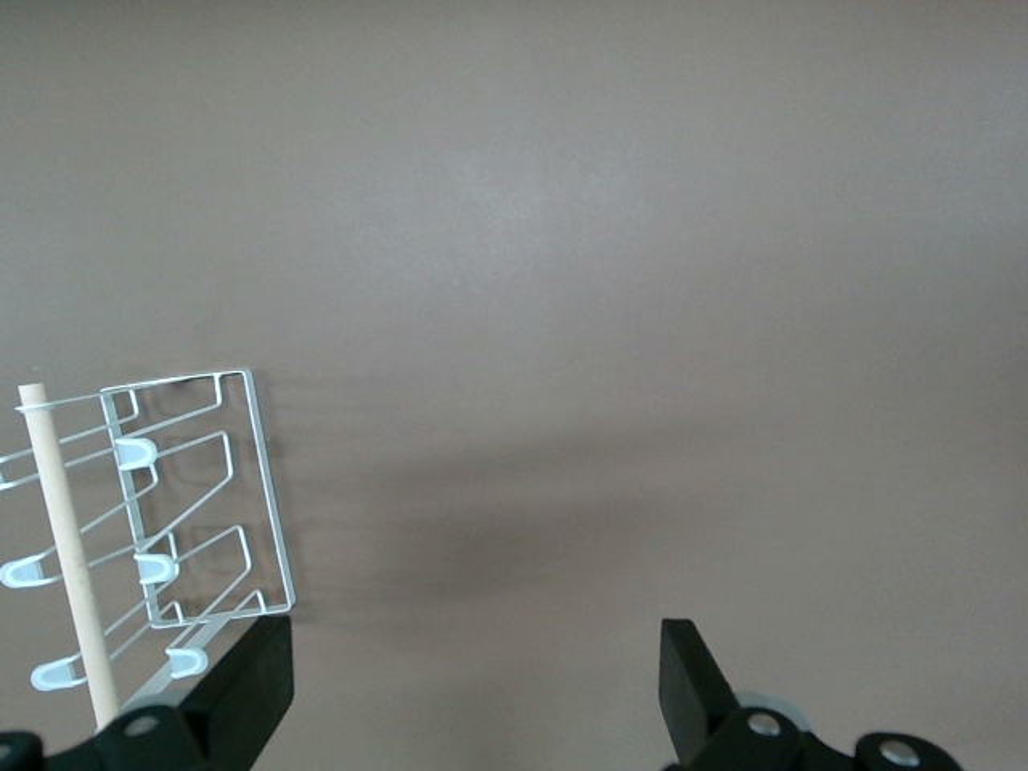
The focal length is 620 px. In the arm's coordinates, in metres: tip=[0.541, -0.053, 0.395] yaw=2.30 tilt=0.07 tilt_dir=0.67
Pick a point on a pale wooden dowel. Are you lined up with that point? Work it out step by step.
Pale wooden dowel: at (34, 394)
Spot straight below the gripper: (509, 389)
Offset right in the picture ~ -0.275 m
Offset up in the picture ~ 0.034 m
Picture right, in the arm's axes = (cos(yaw), sin(yaw)) = (cos(2.30), sin(2.30)) = (-0.666, 0.746)
Picture up, in the arm's axes = (-sin(yaw), cos(yaw)) = (-0.746, -0.666)
Move = offset right * picture right + offset up * picture up = -0.275 * (-0.666, 0.746) + 0.034 * (-0.746, -0.666) = (0.158, -0.228) m
Goal = tip + move = (0.541, -0.053) + (0.158, -0.228) = (0.699, -0.281) m
Length of the move = sqrt(0.158**2 + (-0.228)**2) = 0.277 m
Lined up (within 0.02 m)? 0.277 >= 0.02, so no
